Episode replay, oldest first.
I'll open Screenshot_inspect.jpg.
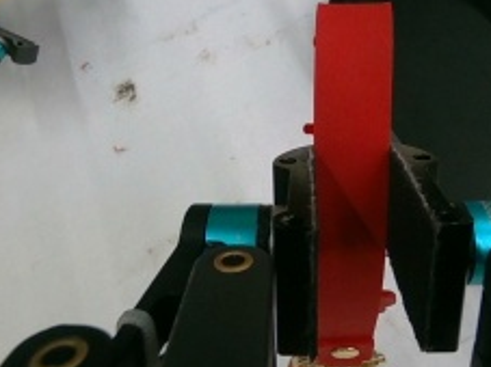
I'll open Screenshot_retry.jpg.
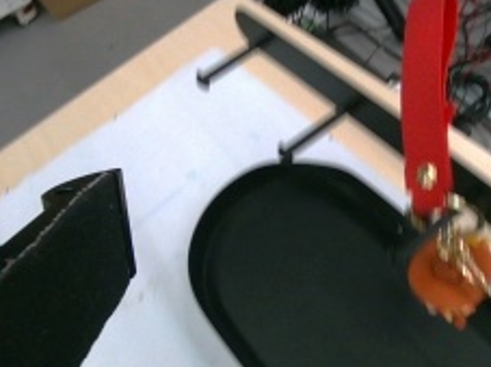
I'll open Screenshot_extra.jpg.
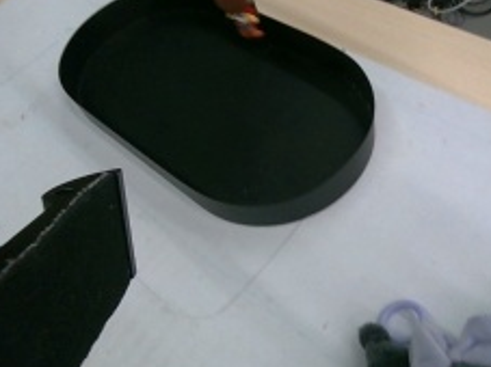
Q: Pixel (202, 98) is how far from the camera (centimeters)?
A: About 39.6 cm
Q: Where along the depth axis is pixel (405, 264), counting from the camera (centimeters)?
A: About 27.9 cm
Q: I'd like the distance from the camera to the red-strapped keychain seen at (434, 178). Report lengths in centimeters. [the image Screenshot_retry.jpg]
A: About 16.5 cm
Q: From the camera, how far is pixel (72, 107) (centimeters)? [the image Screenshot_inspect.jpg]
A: About 41.1 cm
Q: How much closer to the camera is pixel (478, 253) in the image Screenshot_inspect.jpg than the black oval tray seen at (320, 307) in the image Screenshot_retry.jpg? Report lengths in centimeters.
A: 27.0 cm
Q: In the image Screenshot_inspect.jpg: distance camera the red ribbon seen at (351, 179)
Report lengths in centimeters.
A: About 9.8 cm
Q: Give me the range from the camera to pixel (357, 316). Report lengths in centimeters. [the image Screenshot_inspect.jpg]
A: About 11.8 cm
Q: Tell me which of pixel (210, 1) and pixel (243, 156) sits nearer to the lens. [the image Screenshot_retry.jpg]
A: Pixel (243, 156)
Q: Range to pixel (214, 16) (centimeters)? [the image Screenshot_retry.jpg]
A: About 58.3 cm
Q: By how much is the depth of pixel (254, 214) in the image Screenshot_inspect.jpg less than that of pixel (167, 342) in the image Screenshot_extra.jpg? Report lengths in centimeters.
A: 20.6 cm
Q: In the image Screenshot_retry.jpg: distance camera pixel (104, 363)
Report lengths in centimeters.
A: About 37.1 cm
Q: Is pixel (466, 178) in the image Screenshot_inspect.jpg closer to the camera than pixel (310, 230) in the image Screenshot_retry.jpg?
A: Yes
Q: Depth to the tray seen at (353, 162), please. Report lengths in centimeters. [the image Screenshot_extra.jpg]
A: About 29.9 cm
